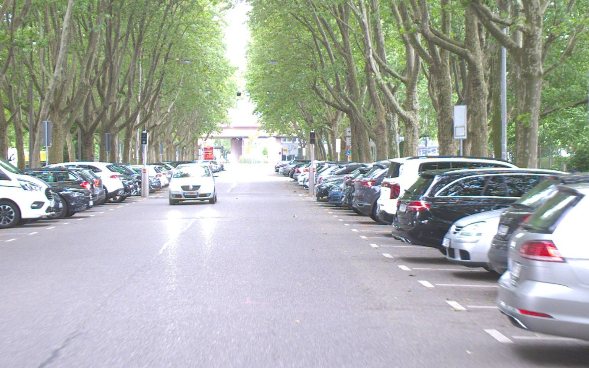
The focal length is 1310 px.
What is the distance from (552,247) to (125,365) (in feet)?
10.8

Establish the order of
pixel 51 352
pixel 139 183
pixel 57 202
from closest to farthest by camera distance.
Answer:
pixel 51 352 < pixel 57 202 < pixel 139 183

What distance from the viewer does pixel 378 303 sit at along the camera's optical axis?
562 inches

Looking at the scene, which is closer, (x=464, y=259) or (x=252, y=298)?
(x=252, y=298)

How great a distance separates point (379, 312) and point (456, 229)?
6.45 meters

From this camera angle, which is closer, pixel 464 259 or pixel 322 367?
pixel 322 367

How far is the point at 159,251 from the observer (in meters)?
21.6

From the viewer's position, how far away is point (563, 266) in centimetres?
959

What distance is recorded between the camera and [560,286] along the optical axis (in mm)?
9563

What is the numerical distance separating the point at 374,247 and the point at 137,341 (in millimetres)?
12721

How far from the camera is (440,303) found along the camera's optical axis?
46.9 ft

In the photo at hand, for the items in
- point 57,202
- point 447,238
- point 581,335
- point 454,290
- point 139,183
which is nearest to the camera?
point 581,335

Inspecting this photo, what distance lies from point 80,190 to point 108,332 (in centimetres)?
2559

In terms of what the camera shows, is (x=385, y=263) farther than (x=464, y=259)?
Yes

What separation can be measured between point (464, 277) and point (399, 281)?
1.41 m

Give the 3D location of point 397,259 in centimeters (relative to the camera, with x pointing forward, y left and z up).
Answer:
(2089, -164, -119)

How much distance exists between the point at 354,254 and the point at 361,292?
20.8 ft

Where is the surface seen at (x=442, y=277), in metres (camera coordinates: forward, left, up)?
(17.73, -2.00, -1.26)

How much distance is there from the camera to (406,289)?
618 inches

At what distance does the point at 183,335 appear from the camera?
1141 centimetres

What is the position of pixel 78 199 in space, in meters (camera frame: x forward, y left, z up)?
(36.77, 6.08, -0.43)

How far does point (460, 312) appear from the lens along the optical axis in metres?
13.5

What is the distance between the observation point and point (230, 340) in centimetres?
1102
